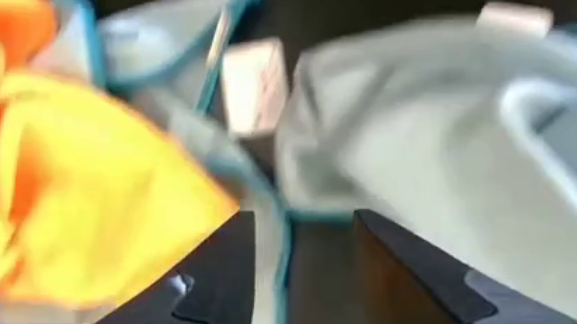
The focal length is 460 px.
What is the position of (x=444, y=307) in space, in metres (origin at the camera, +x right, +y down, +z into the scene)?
(0.022, 0.020, 0.065)

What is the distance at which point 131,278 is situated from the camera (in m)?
0.221

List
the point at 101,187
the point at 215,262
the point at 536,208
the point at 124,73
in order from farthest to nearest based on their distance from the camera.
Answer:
the point at 124,73 → the point at 101,187 → the point at 536,208 → the point at 215,262

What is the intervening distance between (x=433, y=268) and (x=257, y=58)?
8.24 inches

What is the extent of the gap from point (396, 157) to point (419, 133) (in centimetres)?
1.5

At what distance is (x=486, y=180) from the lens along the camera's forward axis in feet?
0.651

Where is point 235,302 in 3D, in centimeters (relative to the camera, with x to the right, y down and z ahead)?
(-0.8, 2.2, 7.2)

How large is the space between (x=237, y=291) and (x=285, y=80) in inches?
8.00

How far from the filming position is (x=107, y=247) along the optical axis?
0.225 meters

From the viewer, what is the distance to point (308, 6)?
26.2 cm

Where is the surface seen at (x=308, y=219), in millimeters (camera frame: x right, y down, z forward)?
(11, 34, 269)

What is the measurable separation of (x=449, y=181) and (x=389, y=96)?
0.049 metres

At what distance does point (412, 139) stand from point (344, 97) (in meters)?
0.042

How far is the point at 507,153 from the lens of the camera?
0.631 feet

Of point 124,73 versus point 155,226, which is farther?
point 124,73

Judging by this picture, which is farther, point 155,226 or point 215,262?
point 155,226

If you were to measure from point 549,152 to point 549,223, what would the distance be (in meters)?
0.030

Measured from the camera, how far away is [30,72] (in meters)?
0.217

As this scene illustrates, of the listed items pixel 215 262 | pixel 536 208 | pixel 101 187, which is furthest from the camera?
pixel 101 187

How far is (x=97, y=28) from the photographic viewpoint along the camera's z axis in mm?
254

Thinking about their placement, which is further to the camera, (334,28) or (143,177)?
(334,28)

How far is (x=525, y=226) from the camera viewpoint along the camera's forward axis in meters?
0.194

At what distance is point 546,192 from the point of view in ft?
0.618
